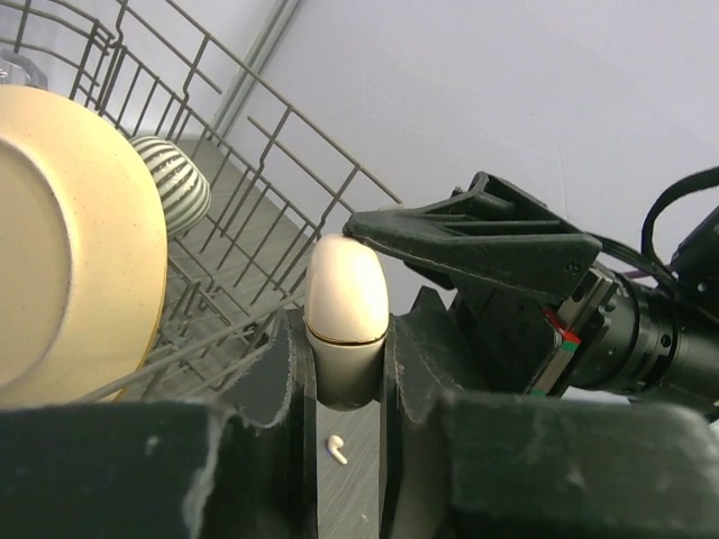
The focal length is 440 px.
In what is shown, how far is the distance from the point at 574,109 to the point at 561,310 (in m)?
0.589

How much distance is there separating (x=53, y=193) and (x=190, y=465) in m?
0.224

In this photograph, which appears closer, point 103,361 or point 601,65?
point 103,361

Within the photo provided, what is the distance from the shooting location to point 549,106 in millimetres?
651

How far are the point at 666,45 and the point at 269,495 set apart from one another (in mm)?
749

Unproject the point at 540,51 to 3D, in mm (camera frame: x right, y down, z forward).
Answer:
(265, -324, 641)

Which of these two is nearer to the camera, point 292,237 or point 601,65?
point 601,65

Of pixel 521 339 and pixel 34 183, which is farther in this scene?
pixel 34 183

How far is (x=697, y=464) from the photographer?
31 millimetres

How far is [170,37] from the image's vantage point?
0.638 m

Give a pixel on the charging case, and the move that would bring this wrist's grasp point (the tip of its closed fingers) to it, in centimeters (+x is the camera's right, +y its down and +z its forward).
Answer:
[348, 290], offset (0.0, -1.4, -3.7)

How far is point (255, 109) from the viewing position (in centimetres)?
82.6

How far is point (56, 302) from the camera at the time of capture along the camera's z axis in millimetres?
213

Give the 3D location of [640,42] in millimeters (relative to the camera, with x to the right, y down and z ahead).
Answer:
(382, -313, 594)

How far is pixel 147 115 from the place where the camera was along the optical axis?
0.705 m

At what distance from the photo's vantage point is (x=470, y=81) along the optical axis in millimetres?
687

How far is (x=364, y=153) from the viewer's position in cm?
77.8

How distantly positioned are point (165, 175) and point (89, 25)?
0.944 ft
